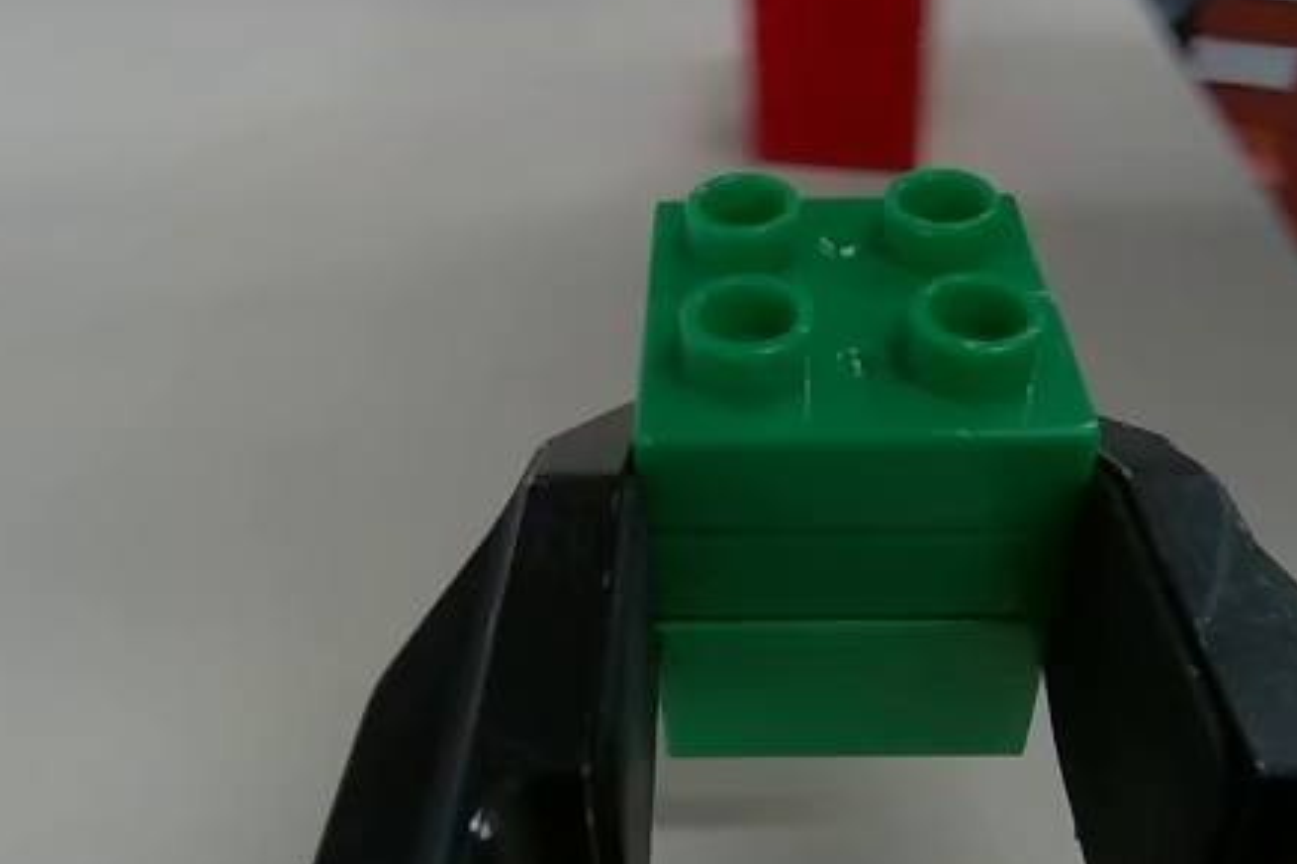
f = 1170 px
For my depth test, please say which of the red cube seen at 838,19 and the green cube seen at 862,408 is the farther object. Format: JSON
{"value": "red cube"}
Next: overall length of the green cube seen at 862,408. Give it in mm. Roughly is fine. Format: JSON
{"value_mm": 47}
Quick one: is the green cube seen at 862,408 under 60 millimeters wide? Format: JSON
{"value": true}
